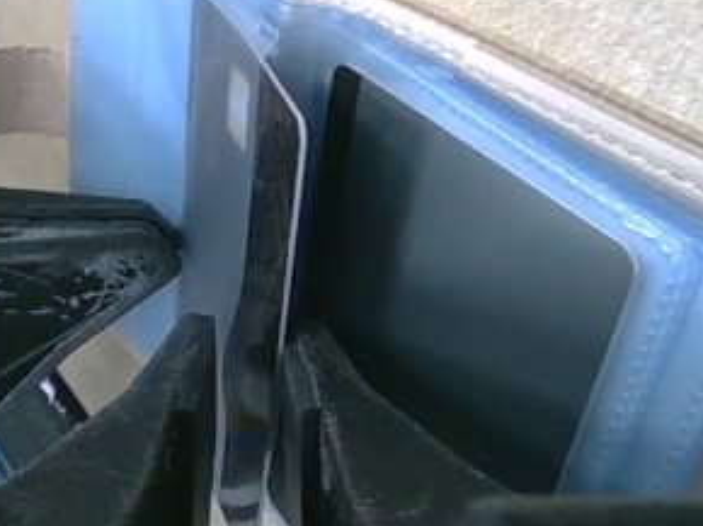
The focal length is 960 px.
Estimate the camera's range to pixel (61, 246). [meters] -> 0.165 meters
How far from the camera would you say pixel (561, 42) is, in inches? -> 4.4 inches
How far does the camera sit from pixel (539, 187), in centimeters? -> 11.2 centimeters
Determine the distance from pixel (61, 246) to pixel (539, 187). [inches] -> 3.5 inches
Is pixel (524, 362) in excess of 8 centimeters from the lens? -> yes
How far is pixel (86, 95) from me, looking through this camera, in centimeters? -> 19.2 centimeters
